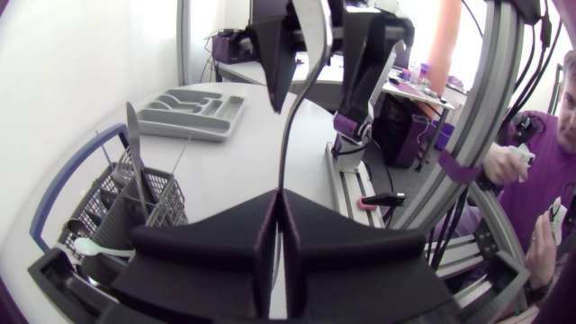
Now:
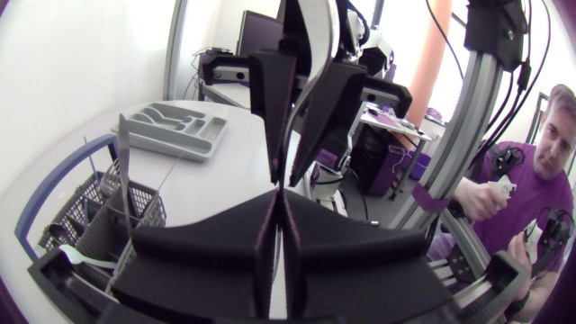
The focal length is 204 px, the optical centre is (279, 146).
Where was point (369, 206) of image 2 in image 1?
[395, 178]
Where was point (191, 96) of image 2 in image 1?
[208, 79]
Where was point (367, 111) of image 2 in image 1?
[388, 80]
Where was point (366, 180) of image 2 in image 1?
[392, 151]
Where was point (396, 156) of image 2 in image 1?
[420, 125]
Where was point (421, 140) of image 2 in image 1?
[444, 109]
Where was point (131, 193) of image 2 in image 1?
[148, 179]
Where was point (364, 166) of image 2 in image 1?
[388, 136]
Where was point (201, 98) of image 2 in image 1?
[218, 80]
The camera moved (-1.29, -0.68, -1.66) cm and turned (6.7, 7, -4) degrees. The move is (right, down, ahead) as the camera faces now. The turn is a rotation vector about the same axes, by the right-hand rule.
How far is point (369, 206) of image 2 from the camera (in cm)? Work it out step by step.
In image 1: (395, 178)
Lens distortion: too large to triangulate
Depth by eye ~ 167.0 cm
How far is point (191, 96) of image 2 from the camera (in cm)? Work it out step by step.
In image 1: (208, 79)
Lens distortion: too large to triangulate
Depth by eye ~ 159.4 cm
